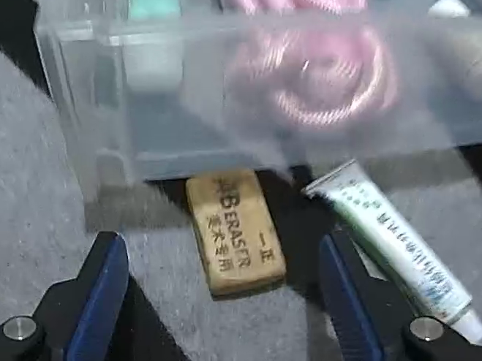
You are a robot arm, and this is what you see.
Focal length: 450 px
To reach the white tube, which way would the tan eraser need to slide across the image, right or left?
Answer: right
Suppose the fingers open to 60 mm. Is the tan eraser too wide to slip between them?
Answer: no
